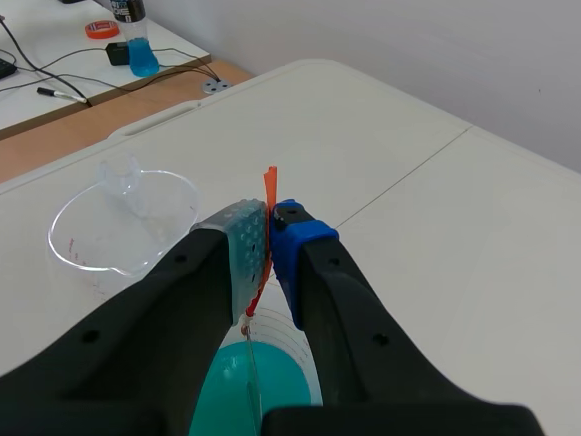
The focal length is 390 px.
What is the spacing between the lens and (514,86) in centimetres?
54.3

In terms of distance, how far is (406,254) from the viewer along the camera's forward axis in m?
0.36

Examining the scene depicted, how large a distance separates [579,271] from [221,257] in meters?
0.37

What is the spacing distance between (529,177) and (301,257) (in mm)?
416

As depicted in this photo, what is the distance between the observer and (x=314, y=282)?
0.295 feet

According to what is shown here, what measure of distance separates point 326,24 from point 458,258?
56.6cm

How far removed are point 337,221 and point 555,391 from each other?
21.8 centimetres

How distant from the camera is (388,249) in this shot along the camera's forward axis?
1.178ft

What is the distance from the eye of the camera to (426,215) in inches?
15.20

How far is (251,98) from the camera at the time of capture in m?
0.52

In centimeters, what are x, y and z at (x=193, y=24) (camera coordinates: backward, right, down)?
(-107.0, -26.8, -53.5)

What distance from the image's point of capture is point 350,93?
0.54m

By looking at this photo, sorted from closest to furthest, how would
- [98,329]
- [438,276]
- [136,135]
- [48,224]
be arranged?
[98,329] → [438,276] → [48,224] → [136,135]

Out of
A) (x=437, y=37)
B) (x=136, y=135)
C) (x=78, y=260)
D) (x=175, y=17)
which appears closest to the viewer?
(x=78, y=260)

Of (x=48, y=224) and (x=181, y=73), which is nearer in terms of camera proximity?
(x=48, y=224)

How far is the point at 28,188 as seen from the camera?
0.41 metres

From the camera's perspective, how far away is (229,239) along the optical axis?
10.2cm

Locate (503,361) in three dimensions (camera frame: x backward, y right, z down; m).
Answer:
(-0.290, 0.161, 0.109)

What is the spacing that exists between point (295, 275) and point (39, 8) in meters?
1.59

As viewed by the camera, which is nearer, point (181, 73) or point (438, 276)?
point (438, 276)

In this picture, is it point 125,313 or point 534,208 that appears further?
point 534,208

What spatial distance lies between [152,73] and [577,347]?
1006 millimetres

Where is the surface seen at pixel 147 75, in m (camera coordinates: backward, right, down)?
(-0.976, -0.356, -0.356)
